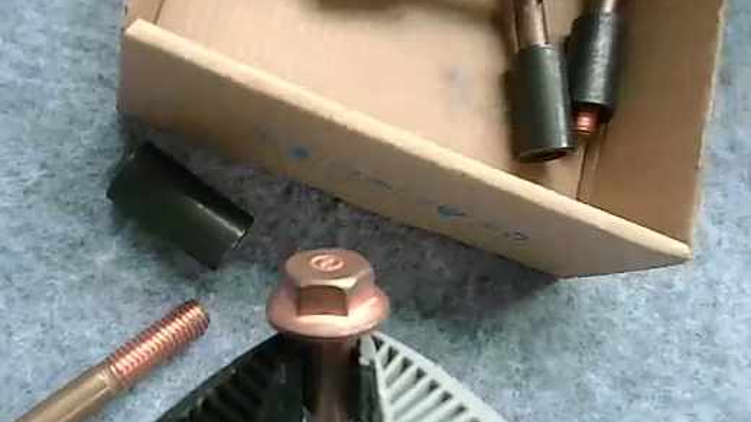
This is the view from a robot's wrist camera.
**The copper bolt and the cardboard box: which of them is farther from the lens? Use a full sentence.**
When the copper bolt and the cardboard box are compared by camera distance, the farther is the cardboard box.

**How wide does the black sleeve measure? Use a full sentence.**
The physical width of the black sleeve comes out to 1.8 cm.

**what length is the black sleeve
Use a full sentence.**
The overall length of the black sleeve works out to 3.4 cm.

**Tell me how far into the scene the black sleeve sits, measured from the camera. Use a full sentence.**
The black sleeve appears at a camera distance of 16.4 cm.

